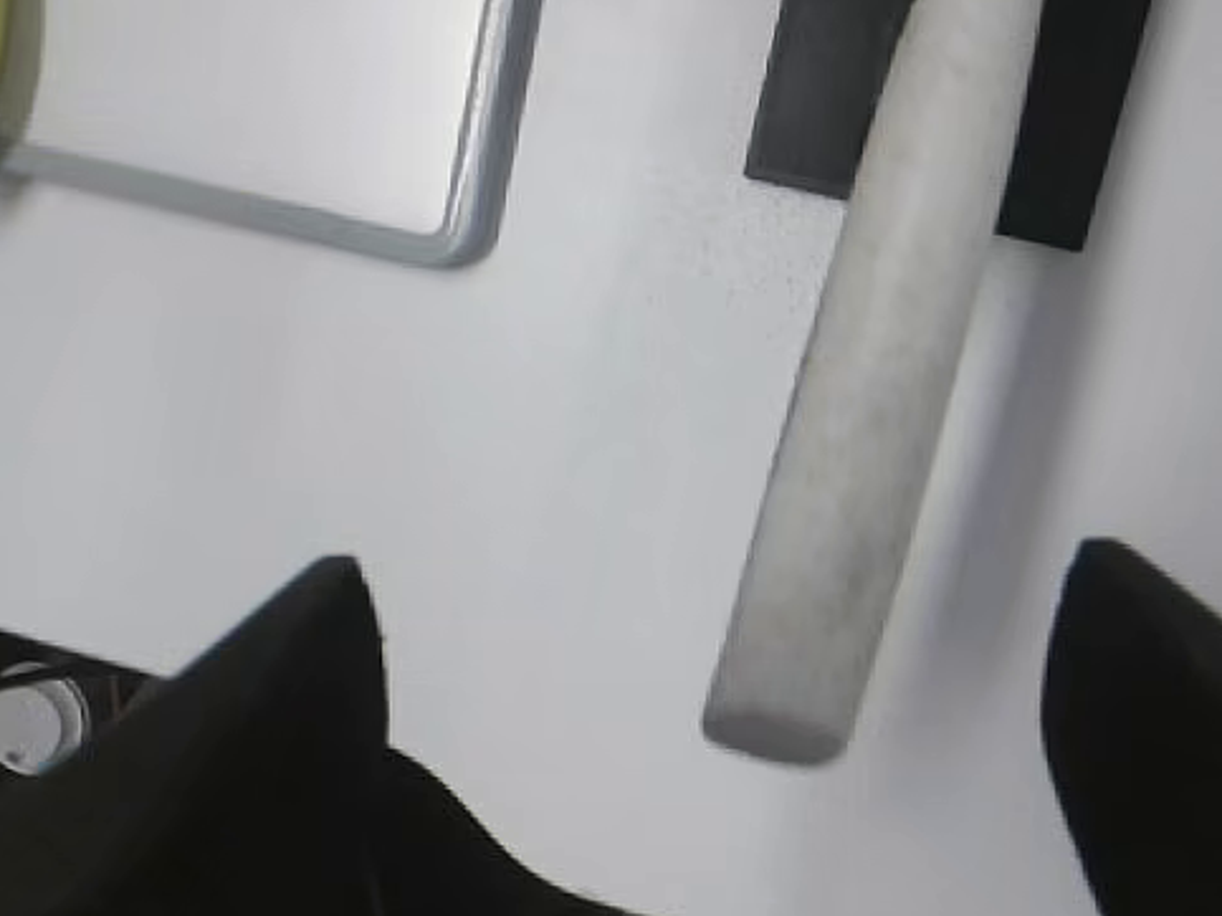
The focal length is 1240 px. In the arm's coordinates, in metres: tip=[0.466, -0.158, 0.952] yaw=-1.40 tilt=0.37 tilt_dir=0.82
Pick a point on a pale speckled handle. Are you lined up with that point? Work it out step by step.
Pale speckled handle: at (853, 464)
Going straight down, the gripper lands at: (765, 579)
Gap right in the picture ≈ 0.009 m
Gap up in the picture ≈ 0.014 m
Picture right, in the arm's axes = (cos(yaw), sin(yaw)) = (cos(-1.40), sin(-1.40)) = (0.170, -0.985)
Picture up, in the arm's axes = (-sin(yaw), cos(yaw)) = (0.985, 0.170)
Move = gap right × picture right + gap up × picture up = 0.009 × (0.170, -0.985) + 0.014 × (0.985, 0.170) = (0.015, -0.006) m
Goal = tip + move = (0.466, -0.158) + (0.015, -0.006) = (0.481, -0.164) m
Length of the move = √(0.015² + (-0.006)²) = 0.016 m
Lined up (within 0.02 m)? 0.016 < 0.02, so yes
